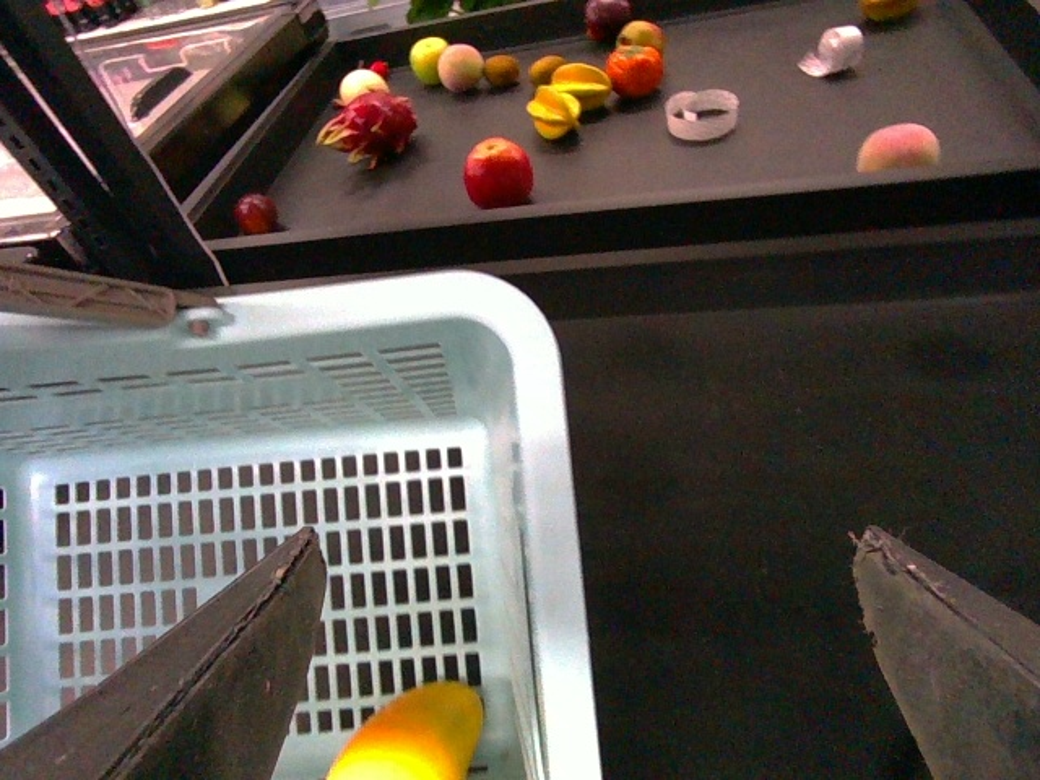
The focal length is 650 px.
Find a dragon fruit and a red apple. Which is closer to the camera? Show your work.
Dragon fruit: pixel (371, 122), depth ≈ 101.9 cm
Red apple: pixel (499, 171), depth ≈ 86.1 cm
Compare the depths: 86.1 < 101.9
Answer: red apple
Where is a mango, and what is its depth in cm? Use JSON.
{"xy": [408, 736], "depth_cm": 32.5}
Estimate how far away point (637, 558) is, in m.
0.511
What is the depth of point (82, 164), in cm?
68.7
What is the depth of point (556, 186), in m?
0.890
